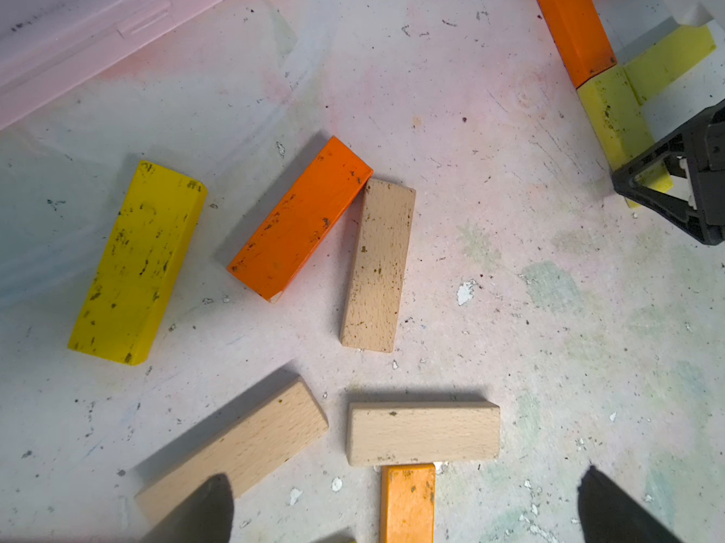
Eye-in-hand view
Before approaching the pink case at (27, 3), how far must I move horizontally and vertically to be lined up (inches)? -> left 6.2 inches, up 4.5 inches
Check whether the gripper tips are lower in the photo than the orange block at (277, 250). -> yes
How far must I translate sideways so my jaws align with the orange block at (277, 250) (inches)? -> left 2.6 inches
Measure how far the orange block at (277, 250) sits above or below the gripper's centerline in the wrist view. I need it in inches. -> up 0.4 inches
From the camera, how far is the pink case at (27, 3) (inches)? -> about 6.1 inches
